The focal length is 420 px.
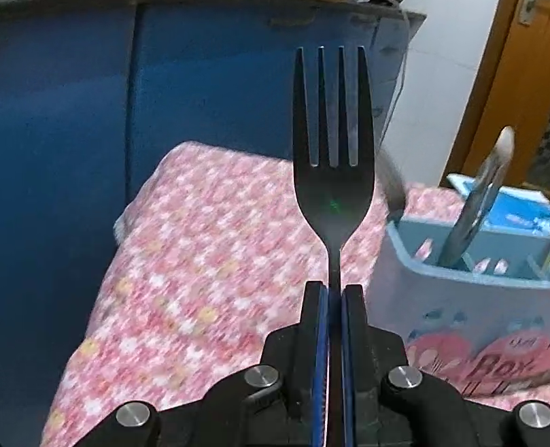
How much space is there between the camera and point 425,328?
23.6cm

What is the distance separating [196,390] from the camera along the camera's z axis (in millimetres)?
253

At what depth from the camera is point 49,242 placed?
530 millimetres

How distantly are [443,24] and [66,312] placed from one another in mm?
1501

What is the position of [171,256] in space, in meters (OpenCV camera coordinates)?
(-0.089, 0.029, 0.352)

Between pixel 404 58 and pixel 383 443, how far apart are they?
1591 millimetres

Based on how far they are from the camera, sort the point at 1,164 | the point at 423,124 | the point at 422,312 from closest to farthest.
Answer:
the point at 422,312 < the point at 1,164 < the point at 423,124

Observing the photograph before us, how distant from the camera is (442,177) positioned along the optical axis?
1583 millimetres

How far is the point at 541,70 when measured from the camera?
44.50 inches

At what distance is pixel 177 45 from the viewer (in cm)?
56.5

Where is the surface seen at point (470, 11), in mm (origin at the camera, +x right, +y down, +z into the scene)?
(701, -776, 1269)

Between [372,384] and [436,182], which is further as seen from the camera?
[436,182]

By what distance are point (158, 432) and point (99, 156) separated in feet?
1.764

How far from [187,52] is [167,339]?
0.456 meters

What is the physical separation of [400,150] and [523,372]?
4.902ft

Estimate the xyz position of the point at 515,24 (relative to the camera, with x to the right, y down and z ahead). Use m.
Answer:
(0.779, -0.656, 1.097)

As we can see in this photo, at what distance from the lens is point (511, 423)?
6.4 centimetres

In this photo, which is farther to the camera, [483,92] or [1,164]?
[483,92]

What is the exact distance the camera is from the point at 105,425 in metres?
0.070

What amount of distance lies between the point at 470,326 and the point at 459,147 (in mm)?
1402

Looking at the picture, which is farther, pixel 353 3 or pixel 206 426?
pixel 353 3

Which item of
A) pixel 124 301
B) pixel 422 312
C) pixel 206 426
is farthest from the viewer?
pixel 124 301

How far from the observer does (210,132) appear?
0.736 meters
